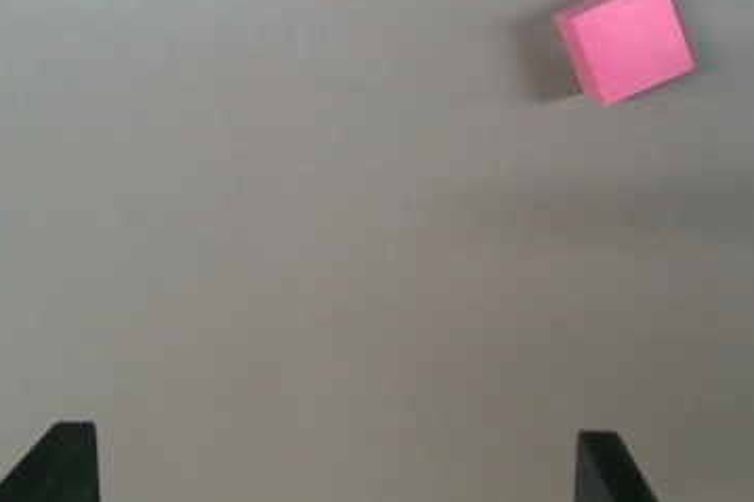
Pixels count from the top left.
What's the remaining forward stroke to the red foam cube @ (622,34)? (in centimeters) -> 33.9 centimeters.
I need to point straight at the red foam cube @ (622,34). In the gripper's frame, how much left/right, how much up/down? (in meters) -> Move 0.151 meters right and 0.114 meters up.
